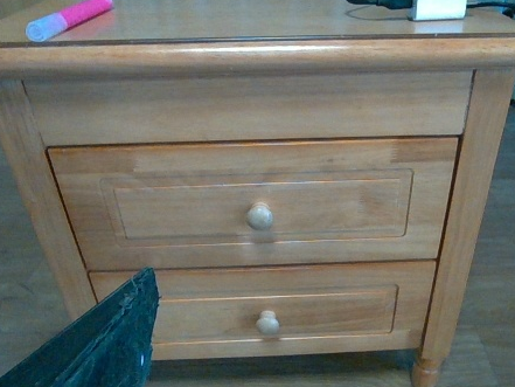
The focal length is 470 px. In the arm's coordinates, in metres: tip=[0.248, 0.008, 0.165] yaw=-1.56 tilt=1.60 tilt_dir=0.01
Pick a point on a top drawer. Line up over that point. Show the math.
Top drawer: at (243, 202)
Going straight down, the gripper lands: below the picture
Offset right in the picture ≈ -0.071 m
Offset up in the picture ≈ 0.307 m
Picture right, in the arm's axes = (cos(yaw), sin(yaw)) = (cos(-1.56), sin(-1.56)) = (0.011, -1.000)
Picture up, in the arm's axes = (-sin(yaw), cos(yaw)) = (1.000, 0.011)
Move = offset right * picture right + offset up * picture up = -0.071 * (0.011, -1.000) + 0.307 * (1.000, 0.011) = (0.306, 0.074) m
Target = tip + move = (0.248, 0.008) + (0.306, 0.074) = (0.554, 0.082) m
Distance to move = sqrt(0.306^2 + 0.074^2) = 0.315 m
Already lined up (within 0.02 m)? 0.315 >= 0.02, so no
